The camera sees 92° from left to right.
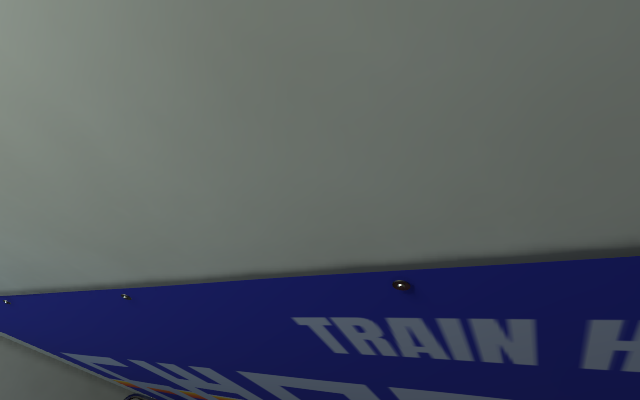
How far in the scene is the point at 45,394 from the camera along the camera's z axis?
5.054 feet

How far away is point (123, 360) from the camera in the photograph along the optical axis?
116.3 centimetres

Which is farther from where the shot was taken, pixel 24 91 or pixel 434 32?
pixel 24 91

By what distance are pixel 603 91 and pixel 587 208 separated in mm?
110

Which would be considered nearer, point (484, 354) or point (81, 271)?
point (484, 354)

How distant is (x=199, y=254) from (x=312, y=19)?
37.4cm

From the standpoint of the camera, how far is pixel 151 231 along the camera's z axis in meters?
0.449

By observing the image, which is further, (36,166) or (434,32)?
(36,166)

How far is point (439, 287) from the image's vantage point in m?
0.374

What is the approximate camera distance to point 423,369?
579mm

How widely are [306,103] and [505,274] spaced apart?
0.889ft

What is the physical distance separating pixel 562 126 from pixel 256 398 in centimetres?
126.4

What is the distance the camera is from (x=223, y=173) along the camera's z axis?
0.328m

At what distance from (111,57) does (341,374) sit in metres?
0.715

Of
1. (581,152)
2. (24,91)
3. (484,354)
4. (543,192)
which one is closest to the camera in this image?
(581,152)

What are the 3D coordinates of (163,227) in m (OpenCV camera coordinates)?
(-0.217, 0.038, 0.434)

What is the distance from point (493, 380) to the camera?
1.786ft

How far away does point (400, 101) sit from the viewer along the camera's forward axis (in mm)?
231

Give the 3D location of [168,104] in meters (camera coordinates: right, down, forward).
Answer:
(-0.135, -0.085, 0.279)

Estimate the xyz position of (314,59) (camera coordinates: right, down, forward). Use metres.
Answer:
(-0.004, -0.100, 0.223)

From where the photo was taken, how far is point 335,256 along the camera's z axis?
39.4 cm

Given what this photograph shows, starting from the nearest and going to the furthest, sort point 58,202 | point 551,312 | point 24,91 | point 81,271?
point 24,91 < point 551,312 < point 58,202 < point 81,271

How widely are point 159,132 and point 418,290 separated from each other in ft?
1.124
